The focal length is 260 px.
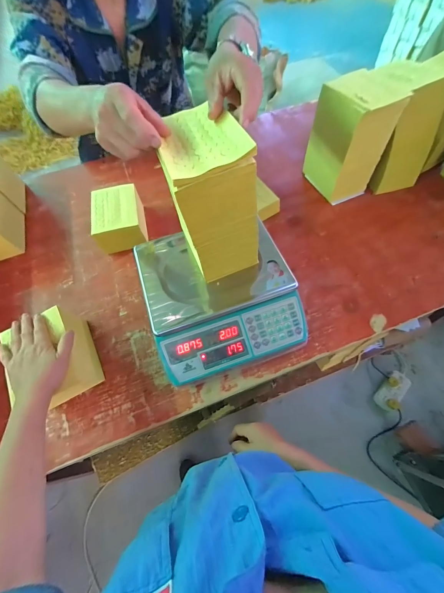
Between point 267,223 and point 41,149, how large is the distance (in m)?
2.473

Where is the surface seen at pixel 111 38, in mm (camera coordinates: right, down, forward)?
(-262, -614, 610)

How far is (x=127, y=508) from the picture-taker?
113.5cm

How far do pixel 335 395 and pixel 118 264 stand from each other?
1219mm

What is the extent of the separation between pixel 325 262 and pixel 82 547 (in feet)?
4.700

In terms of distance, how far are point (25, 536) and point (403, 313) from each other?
2.413ft

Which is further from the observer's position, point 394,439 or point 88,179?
point 394,439

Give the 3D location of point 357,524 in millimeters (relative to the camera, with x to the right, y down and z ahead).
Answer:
(121, 203, 229)

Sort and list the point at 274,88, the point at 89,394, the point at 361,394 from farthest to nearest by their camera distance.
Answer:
the point at 274,88 → the point at 361,394 → the point at 89,394

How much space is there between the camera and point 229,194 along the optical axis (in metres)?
0.372

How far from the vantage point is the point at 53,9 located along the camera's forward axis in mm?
528

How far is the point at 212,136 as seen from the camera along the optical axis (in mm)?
362

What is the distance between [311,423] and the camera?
1.293 meters

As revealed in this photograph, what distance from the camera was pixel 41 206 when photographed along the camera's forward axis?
2.634 ft

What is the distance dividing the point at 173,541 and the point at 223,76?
1.811 feet

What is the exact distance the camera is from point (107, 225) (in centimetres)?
63.6

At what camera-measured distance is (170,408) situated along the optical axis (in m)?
0.505

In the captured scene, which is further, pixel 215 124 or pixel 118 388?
pixel 118 388

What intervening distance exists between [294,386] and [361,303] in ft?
1.815

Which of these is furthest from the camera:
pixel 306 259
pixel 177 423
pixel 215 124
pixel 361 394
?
pixel 361 394

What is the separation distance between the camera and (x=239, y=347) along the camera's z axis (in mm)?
510

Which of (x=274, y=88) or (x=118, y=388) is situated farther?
(x=274, y=88)

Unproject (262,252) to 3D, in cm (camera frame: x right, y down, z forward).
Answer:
(8.8, -9.8, 56.4)
